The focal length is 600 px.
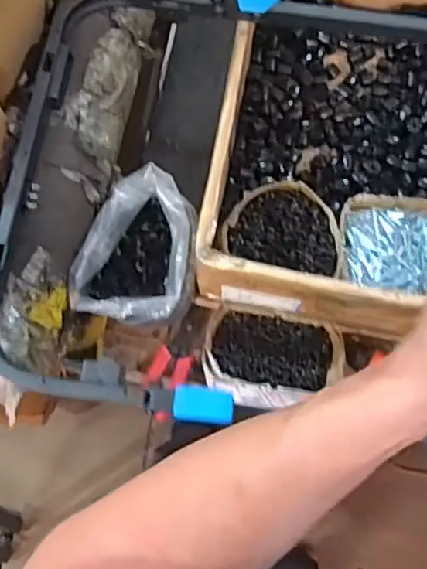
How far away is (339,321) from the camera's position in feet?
2.592

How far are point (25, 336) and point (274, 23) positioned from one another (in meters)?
0.591

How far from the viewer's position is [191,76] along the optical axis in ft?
3.247

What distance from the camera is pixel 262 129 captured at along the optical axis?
87.7cm

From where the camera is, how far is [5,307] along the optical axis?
65.6cm

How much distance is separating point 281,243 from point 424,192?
0.229 m

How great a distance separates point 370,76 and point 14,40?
52.7 centimetres

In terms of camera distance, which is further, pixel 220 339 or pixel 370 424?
pixel 220 339

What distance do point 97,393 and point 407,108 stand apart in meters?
0.614

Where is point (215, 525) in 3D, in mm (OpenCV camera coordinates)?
(1, 139, 365)

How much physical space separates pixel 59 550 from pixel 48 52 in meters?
0.546

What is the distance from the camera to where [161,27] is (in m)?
1.002

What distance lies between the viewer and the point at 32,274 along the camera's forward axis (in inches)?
26.16

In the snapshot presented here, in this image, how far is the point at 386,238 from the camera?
2.617ft

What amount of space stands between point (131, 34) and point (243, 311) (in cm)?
39.6

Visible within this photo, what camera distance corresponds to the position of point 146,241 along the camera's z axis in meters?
0.801

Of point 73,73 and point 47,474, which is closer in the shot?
point 73,73

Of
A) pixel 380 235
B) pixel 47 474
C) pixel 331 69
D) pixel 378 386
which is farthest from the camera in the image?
pixel 47 474

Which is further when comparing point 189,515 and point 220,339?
point 220,339

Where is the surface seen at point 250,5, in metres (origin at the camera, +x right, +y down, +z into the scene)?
(0.044, -0.336, 0.687)

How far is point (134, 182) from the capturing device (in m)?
0.720

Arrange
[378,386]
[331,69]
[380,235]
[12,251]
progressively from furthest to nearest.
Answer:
[331,69], [380,235], [12,251], [378,386]

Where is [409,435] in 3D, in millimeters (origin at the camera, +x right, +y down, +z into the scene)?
(112, 85, 350)
